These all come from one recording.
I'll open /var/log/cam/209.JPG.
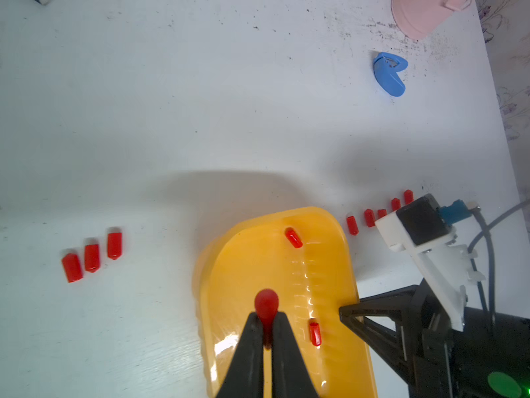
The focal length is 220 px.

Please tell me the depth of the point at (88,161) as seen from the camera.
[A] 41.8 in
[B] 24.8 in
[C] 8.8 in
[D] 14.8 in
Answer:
[C] 8.8 in
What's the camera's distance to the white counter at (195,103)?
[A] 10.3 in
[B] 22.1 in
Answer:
[A] 10.3 in
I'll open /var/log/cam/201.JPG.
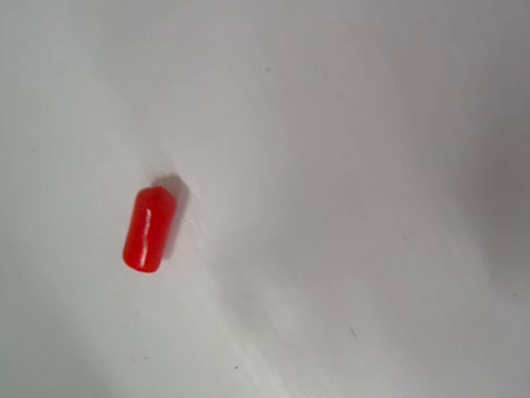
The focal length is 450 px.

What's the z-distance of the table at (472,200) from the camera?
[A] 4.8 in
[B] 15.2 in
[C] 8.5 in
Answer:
[A] 4.8 in
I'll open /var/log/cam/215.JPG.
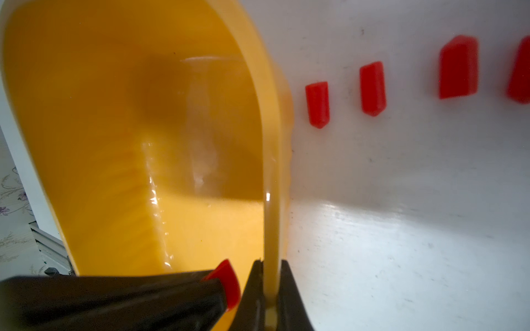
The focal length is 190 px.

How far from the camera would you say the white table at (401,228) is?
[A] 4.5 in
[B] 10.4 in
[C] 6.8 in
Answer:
[A] 4.5 in
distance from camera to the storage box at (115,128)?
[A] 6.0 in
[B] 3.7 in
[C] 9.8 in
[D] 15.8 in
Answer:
[A] 6.0 in
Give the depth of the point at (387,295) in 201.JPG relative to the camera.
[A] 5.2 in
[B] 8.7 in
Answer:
[A] 5.2 in
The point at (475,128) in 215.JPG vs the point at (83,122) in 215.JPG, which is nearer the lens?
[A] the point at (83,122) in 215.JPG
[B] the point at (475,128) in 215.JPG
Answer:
[B] the point at (475,128) in 215.JPG
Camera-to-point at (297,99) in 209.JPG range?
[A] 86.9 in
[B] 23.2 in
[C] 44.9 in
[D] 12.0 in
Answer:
[D] 12.0 in
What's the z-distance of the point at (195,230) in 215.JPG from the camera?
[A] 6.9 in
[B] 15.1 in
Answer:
[A] 6.9 in
